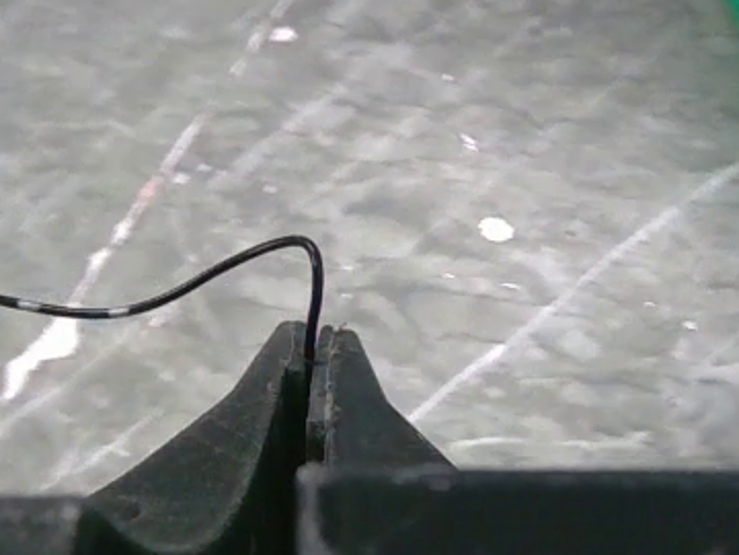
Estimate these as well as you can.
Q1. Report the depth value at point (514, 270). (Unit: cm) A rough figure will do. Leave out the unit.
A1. 23

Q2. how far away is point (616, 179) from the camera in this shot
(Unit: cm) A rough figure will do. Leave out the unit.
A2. 23

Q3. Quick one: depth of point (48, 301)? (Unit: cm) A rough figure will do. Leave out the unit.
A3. 30

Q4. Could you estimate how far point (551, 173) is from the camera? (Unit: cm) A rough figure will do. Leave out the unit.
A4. 24

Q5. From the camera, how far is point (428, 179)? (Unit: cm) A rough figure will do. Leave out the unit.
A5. 25

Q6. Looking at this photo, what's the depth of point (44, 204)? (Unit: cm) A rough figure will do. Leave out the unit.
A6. 32

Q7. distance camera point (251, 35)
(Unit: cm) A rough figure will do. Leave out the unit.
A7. 31

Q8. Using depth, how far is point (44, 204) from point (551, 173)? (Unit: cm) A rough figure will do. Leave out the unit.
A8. 18

